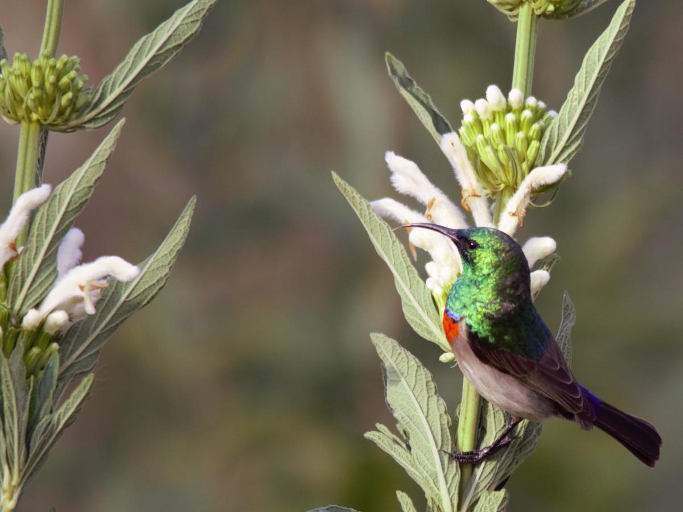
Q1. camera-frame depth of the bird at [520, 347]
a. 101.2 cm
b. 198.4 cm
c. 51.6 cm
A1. c. 51.6 cm

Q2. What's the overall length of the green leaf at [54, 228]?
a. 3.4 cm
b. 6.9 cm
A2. b. 6.9 cm

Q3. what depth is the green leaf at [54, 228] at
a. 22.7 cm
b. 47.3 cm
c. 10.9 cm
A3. b. 47.3 cm

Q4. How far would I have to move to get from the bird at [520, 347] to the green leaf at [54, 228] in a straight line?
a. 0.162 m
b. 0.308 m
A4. a. 0.162 m

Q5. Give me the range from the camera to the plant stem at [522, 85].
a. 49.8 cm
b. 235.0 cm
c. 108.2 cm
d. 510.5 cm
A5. a. 49.8 cm

